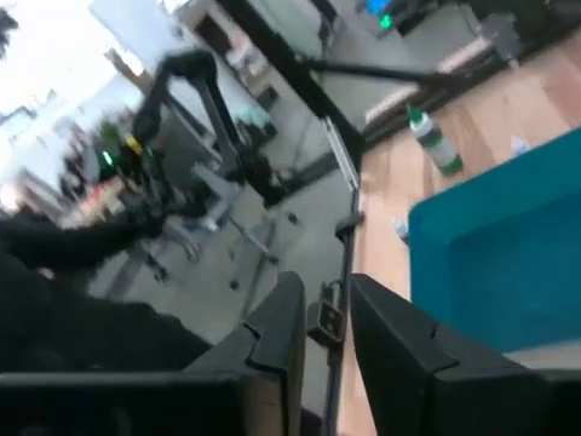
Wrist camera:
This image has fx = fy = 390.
Taking the point at (547, 173) as the reference, the point at (258, 235) is farther away by 257.9 centimetres.
Taking the point at (195, 160) as the reference, the point at (268, 93) is farther away by 264.2 centimetres.
Taking the point at (424, 328) as the reference, the point at (349, 121) is farther away by 72.2 centimetres.
Measured in 3D, the distance from the point at (258, 235) to the point at (268, 93) is 289.5 centimetres.
